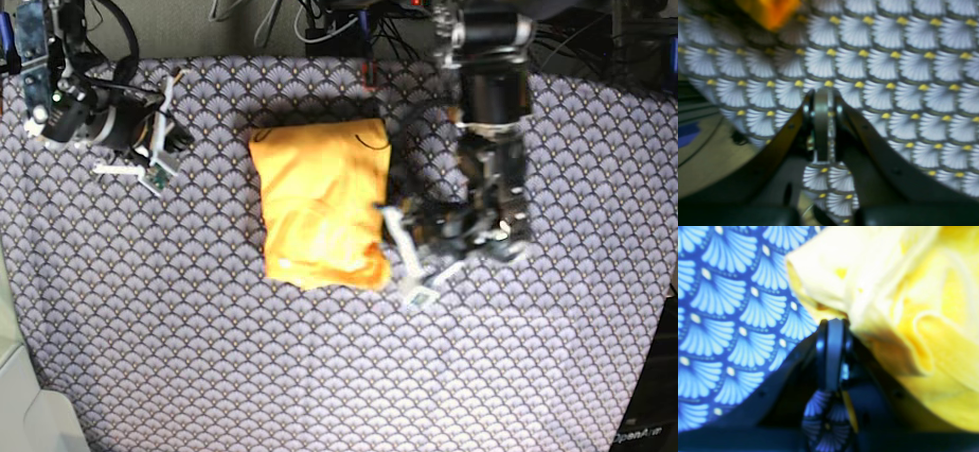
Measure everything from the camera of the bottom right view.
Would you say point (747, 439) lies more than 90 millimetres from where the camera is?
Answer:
no
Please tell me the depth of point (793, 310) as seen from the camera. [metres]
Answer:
approx. 0.131 metres
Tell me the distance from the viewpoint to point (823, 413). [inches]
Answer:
approx. 5.4 inches
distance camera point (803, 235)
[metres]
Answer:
approx. 0.127 metres
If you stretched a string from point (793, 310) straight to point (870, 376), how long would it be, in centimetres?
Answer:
approx. 8.2 centimetres
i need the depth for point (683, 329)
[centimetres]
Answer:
approx. 11.6 centimetres
